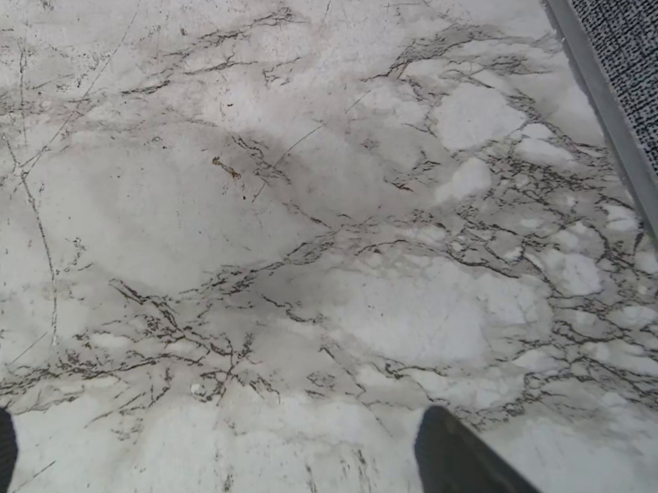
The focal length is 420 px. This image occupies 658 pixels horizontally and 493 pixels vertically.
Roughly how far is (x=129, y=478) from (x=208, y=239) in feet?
0.368

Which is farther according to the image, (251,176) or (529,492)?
(251,176)

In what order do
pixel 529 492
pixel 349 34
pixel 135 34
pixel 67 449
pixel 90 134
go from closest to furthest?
pixel 529 492, pixel 67 449, pixel 90 134, pixel 135 34, pixel 349 34

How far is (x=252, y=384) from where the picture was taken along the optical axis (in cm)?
21.5

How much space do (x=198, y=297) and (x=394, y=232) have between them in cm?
11.6

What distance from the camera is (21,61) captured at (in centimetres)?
21.6

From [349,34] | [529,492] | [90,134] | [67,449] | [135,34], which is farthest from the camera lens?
[349,34]

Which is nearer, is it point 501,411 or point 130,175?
point 130,175

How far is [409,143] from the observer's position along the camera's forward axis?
0.273 metres

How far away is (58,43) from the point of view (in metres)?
0.226

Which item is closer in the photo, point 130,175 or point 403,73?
point 130,175

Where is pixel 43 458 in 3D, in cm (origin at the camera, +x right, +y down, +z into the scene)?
(-13.1, 9.3, 17.9)

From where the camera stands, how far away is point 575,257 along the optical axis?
28.2cm

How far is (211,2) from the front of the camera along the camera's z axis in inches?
10.30

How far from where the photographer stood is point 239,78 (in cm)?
25.4

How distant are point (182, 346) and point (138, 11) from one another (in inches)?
7.98

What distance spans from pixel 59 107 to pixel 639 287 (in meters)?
0.344

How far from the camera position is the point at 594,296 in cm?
27.9

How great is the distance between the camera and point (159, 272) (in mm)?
213

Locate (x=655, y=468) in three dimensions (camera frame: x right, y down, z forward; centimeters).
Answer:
(14.9, 9.7, 26.3)

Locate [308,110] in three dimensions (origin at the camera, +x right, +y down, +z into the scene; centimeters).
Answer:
(-1.3, -7.9, 26.1)

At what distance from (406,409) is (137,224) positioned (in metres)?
0.163

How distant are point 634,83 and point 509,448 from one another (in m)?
0.281
